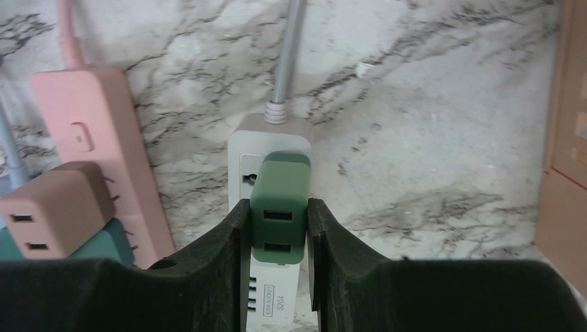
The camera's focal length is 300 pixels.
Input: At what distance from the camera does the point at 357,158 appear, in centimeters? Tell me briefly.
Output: About 19.9 centimeters.
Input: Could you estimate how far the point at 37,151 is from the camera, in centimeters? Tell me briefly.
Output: Close to 22.0 centimeters.
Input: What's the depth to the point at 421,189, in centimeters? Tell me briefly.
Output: 20.5 centimeters, roughly.
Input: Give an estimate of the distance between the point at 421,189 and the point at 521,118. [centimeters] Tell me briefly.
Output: Roughly 7.2 centimeters.
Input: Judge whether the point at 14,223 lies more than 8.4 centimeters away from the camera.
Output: Yes.
